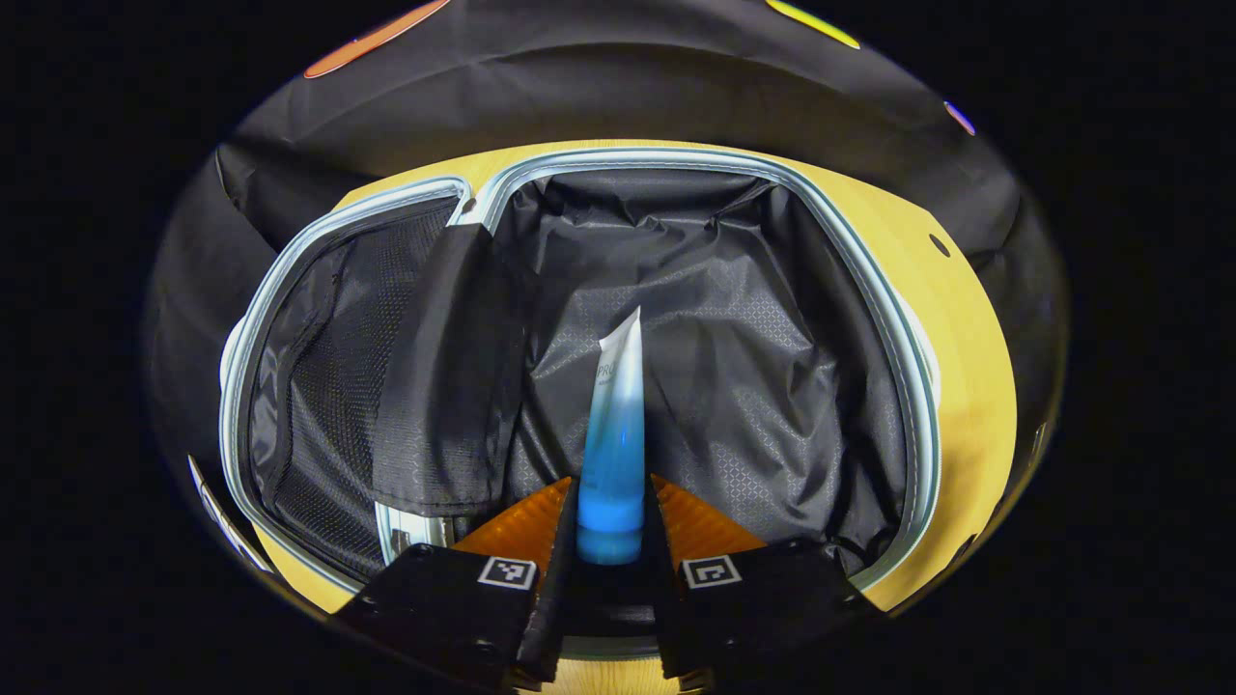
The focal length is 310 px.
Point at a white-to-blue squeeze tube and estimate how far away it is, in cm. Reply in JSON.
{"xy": [606, 534], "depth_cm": 10.2}
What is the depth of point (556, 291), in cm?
19.2
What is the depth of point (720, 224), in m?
0.217
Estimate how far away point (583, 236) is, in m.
0.215
